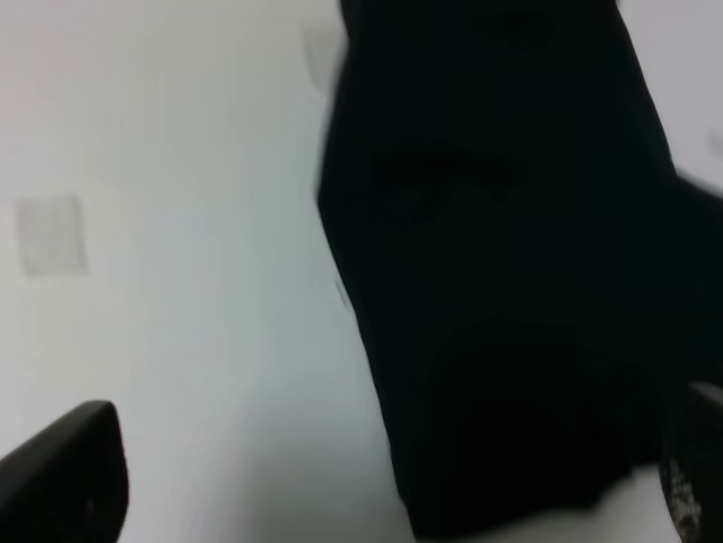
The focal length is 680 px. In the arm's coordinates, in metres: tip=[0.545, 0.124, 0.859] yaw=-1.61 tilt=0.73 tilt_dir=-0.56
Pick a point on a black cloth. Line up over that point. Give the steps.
Black cloth: at (540, 129)
Going straight down, the gripper lands at: (224, 434)
Gap right in the image ≈ 0.137 m
Gap up in the image ≈ 0.134 m
Image right, in the arm's axes = (cos(yaw), sin(yaw)) = (cos(-1.61), sin(-1.61)) = (-0.039, -0.999)
Image up, in the arm's axes = (-sin(yaw), cos(yaw)) = (0.999, -0.039)
Move = gap right × image right + gap up × image up = 0.137 × (-0.039, -0.999) + 0.134 × (0.999, -0.039) = (0.129, -0.142) m
New position = tip + move = (0.545, 0.124) + (0.129, -0.142) = (0.674, -0.018) m
Length of the move = √(0.129² + (-0.142)²) = 0.192 m
Lined up before the move (within 0.02 m)? 0.192 ≥ 0.02, so no
